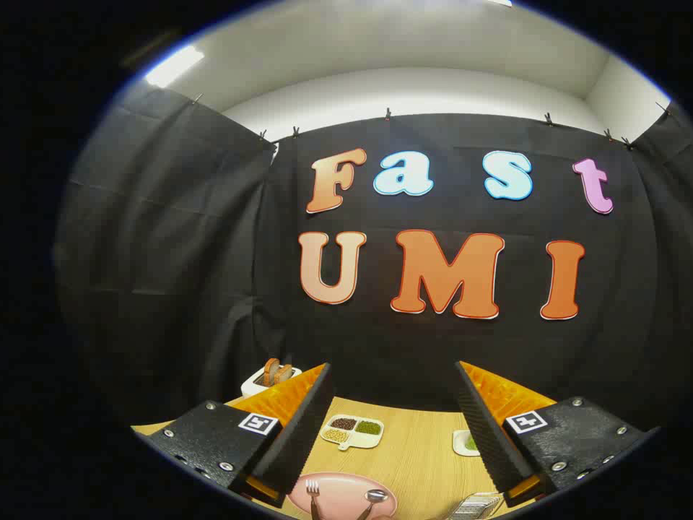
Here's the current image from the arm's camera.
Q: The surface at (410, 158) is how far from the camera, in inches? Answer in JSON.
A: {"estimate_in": 32.7}
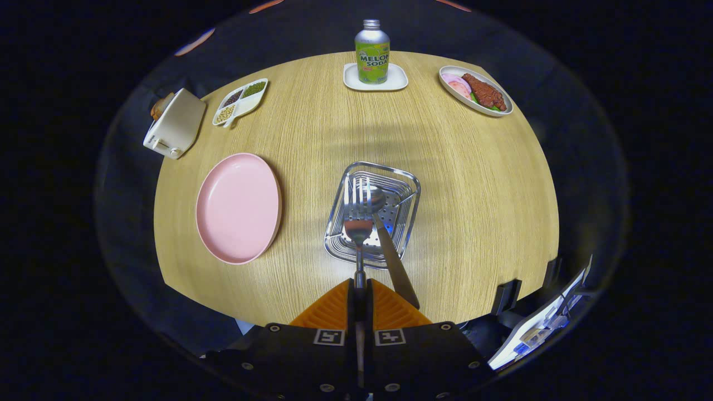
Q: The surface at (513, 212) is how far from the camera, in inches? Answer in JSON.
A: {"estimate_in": 9.5}
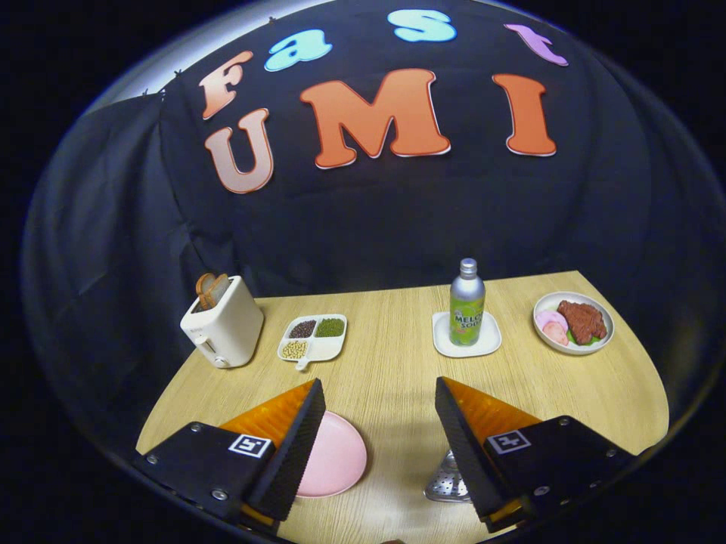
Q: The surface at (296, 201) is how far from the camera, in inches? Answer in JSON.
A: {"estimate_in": 27.5}
